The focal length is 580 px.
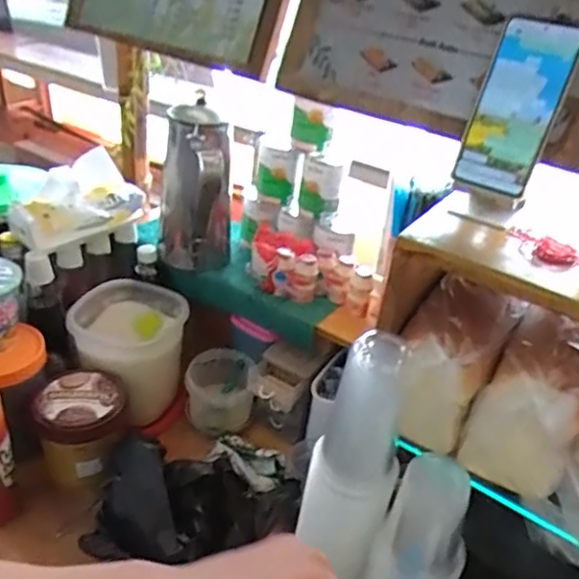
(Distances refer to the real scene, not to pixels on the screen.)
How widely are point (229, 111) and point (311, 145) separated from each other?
6.17 inches

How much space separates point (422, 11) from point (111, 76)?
529mm

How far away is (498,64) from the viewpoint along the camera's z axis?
1.758 feet

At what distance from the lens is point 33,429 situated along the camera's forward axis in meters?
0.77

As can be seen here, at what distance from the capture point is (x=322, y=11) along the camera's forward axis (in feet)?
2.06

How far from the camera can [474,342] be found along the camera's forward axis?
0.57m

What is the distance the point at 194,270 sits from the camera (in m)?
0.96

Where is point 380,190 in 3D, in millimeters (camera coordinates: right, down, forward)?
(151, -164, 956)

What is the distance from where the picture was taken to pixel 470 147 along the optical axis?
554 mm

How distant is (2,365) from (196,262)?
336mm

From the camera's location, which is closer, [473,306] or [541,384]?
[541,384]

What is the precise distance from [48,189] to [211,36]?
13.81 inches

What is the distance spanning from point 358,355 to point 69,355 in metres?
0.52

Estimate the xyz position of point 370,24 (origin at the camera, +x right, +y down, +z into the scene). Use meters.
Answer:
(0.087, -0.287, 0.628)

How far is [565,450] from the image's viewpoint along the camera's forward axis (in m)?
0.56

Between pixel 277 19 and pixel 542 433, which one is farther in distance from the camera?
pixel 277 19

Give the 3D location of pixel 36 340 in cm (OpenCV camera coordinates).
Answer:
(-35.9, 7.2, 81.6)

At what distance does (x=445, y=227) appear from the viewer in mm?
597

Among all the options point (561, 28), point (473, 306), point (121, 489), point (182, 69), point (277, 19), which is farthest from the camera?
point (182, 69)

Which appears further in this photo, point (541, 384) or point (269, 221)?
point (269, 221)

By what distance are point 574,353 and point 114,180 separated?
27.99 inches

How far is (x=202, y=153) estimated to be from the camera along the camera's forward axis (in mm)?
805

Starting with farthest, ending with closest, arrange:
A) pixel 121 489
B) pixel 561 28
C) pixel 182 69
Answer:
pixel 182 69
pixel 121 489
pixel 561 28
